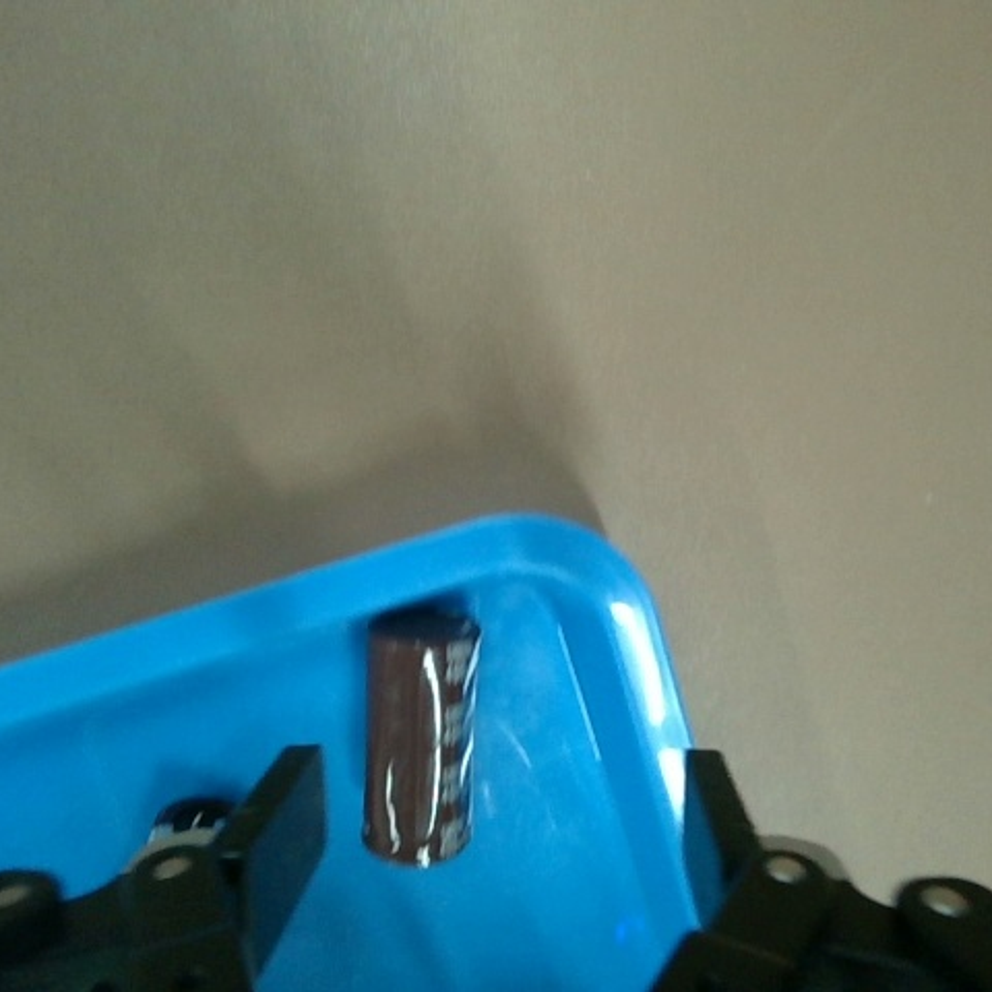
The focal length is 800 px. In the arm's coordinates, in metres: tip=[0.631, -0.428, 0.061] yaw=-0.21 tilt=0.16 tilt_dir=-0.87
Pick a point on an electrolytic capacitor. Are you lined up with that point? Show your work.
Electrolytic capacitor: pixel (422, 734)
Where the gripper would land: (487, 682)
Error right in the image ≈ -0.017 m
Error up in the image ≈ -0.001 m
Image right, in the arm's axes = (cos(yaw), sin(yaw)) = (cos(-0.21), sin(-0.21)) = (0.978, -0.208)
Image up, in the arm's axes = (-sin(yaw), cos(yaw)) = (0.208, 0.978)
Move = error right * image right + error up * image up = -0.017 * (0.978, -0.208) + (-0.001) * (0.208, 0.978) = (-0.017, 0.003) m
Goal = tip + move = (0.631, -0.428) + (-0.017, 0.003) = (0.614, -0.425) m
Distance to move = sqrt((-0.017)^2 + 0.003^2) = 0.017 m
Lined up (within 0.02 m)? 0.017 < 0.02, so yes
